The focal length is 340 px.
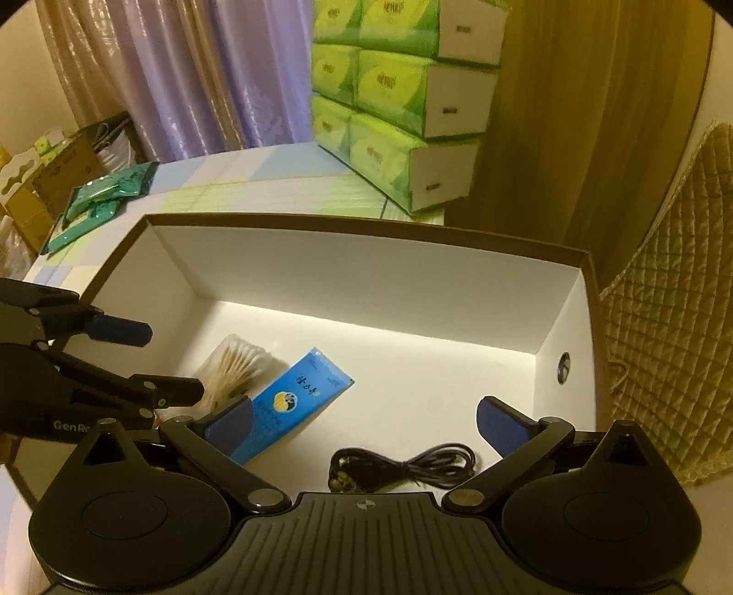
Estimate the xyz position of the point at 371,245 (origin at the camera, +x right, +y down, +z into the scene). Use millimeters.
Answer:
(5, -45, 207)

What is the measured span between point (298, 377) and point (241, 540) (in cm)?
22.0

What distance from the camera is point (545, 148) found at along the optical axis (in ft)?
1.464

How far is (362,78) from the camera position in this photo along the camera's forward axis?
12.60 inches

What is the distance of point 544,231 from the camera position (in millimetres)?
582

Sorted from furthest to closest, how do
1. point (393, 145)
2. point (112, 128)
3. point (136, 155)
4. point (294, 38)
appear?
point (136, 155)
point (112, 128)
point (294, 38)
point (393, 145)

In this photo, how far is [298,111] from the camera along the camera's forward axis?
1.240 metres

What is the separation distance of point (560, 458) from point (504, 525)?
0.134 feet

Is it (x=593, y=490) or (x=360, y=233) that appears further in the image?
(x=360, y=233)

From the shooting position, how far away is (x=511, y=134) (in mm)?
441

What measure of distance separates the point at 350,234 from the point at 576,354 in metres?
0.150

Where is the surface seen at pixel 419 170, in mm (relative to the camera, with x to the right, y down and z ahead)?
(54, -147, 314)

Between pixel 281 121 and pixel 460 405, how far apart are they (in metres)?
1.456

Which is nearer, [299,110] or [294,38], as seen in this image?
[294,38]

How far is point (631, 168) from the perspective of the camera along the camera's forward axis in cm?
42.1

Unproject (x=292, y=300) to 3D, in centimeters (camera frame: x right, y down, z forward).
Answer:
(-6.0, -1.5, 28.6)

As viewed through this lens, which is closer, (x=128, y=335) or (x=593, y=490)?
(x=593, y=490)

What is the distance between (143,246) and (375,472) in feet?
0.858

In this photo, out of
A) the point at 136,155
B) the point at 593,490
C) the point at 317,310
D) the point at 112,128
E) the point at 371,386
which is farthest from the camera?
the point at 136,155

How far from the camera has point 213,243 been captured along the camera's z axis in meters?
0.247

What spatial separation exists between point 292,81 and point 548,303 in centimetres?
137.7

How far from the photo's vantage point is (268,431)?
23.1 cm

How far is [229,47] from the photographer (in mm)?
936
